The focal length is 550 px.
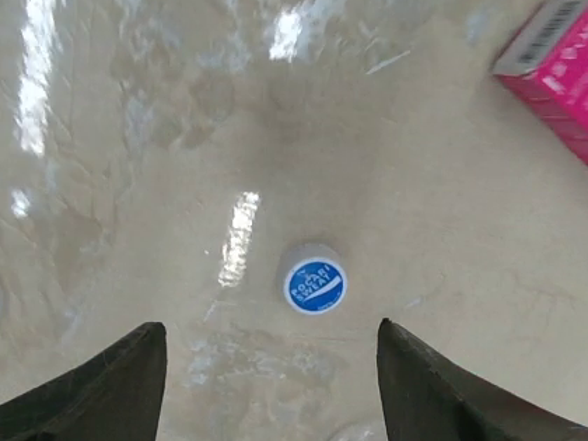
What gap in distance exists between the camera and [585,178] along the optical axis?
0.262 m

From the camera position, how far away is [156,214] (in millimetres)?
240

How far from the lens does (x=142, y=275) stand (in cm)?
24.8

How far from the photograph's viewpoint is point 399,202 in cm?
25.3

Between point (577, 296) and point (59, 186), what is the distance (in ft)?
0.838

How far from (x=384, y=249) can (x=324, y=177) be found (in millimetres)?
47

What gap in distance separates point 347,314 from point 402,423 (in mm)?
153

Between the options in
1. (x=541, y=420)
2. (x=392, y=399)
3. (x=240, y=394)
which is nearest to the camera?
(x=541, y=420)

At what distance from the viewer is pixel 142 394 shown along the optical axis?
0.391ft

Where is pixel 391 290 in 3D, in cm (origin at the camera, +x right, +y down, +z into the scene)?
(4.7, 3.4, 26.8)

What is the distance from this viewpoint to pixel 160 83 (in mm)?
223

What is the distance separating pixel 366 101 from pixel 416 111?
0.074 feet

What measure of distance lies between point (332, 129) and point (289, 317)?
0.091 m

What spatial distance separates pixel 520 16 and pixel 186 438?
0.252 metres

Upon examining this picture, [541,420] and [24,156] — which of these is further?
[24,156]

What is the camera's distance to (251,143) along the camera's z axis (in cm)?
23.6

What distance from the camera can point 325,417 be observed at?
28.8 centimetres

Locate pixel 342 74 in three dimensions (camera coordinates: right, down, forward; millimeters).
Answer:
(20, -59, 232)

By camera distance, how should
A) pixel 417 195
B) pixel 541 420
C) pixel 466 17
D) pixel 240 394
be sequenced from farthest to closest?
pixel 240 394 > pixel 417 195 > pixel 466 17 > pixel 541 420

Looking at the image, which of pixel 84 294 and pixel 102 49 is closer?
pixel 102 49

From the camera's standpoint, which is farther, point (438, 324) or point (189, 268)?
point (438, 324)

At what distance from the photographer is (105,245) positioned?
0.241 m

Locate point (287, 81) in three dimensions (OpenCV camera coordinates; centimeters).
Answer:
(-0.3, -5.6, 23.0)
